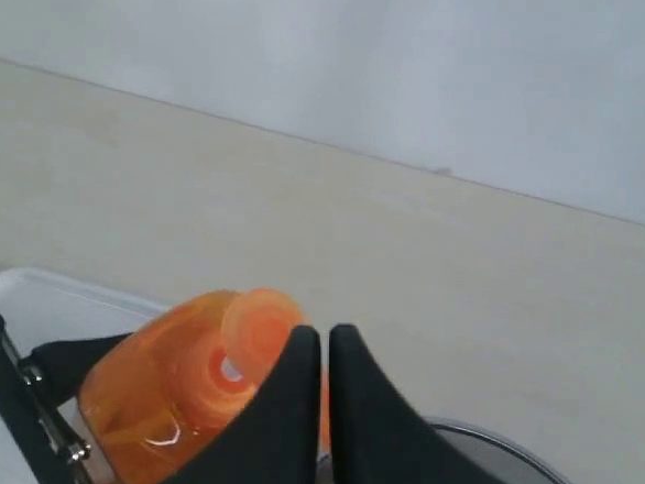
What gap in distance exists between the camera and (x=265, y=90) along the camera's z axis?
65.3 cm

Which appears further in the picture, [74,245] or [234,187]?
[234,187]

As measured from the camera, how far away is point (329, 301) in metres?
0.524

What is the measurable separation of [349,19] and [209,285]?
0.986ft

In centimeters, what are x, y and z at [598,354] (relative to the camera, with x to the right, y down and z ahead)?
(24.0, 9.8, 47.8)

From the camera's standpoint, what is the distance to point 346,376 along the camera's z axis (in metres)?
0.093

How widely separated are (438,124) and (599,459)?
1.146 ft

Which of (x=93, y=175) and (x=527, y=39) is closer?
(x=527, y=39)

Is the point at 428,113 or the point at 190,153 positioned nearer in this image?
the point at 428,113

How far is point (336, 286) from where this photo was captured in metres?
0.537

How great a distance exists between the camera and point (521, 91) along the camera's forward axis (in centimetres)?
52.5

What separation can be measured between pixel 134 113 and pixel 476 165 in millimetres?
467

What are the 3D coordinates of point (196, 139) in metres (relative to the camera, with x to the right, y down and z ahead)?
(-0.165, -0.135, 0.711)

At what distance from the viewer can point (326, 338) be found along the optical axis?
0.355 feet

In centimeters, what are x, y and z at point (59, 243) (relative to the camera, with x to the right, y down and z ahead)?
(-27.5, 0.1, 57.9)

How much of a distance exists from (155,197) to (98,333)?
0.189 metres

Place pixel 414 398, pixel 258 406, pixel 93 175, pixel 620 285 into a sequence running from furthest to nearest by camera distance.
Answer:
pixel 93 175 → pixel 620 285 → pixel 414 398 → pixel 258 406

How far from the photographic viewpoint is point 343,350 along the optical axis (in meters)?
0.103

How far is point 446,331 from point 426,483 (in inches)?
17.67

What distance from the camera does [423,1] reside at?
497mm

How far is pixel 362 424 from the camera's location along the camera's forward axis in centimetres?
7.9

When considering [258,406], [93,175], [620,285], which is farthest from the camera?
[93,175]

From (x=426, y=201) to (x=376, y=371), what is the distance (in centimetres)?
54.3
